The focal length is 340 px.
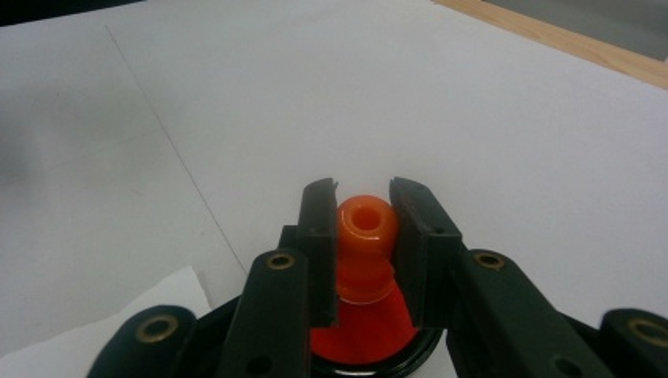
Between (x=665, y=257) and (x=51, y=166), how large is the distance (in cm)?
31.1

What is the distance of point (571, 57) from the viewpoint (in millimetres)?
273

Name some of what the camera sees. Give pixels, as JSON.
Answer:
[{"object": "stamp", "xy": [364, 229]}]

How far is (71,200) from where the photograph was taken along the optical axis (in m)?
0.176

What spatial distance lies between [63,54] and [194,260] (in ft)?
0.842

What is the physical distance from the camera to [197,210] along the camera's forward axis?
0.170 meters

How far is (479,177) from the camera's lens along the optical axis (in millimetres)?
182

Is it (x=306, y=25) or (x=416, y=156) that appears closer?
(x=416, y=156)

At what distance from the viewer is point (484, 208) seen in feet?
0.551

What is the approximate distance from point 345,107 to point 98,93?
0.585ft

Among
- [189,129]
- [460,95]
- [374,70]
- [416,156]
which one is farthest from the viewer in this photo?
[374,70]

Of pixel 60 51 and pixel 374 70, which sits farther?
pixel 60 51

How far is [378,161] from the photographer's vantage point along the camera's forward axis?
0.630ft

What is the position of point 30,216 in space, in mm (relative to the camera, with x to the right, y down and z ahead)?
(-150, 14, 169)

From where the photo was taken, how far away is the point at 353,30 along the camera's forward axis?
31.1 cm

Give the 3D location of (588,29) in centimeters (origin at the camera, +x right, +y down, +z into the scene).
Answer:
(92.2, -57.7, 122.8)

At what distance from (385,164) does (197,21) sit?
0.258m

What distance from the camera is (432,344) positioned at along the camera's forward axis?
11.3 cm
